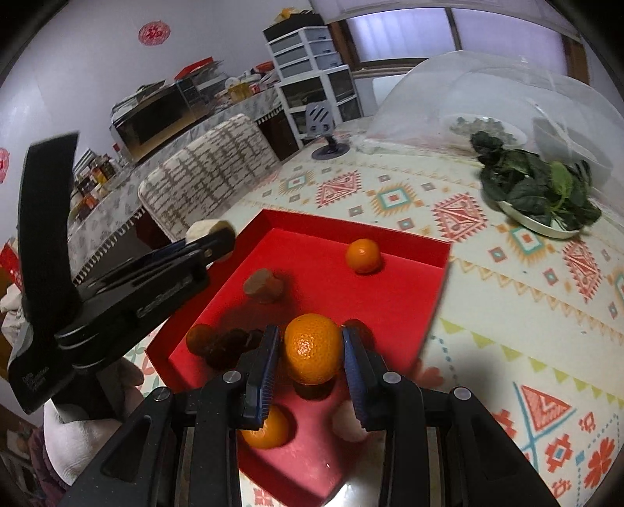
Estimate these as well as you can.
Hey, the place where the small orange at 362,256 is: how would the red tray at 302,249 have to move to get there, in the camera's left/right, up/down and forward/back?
54 millimetres right, then 12 millimetres down, then 69 millimetres back
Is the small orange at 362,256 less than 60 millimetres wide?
Yes
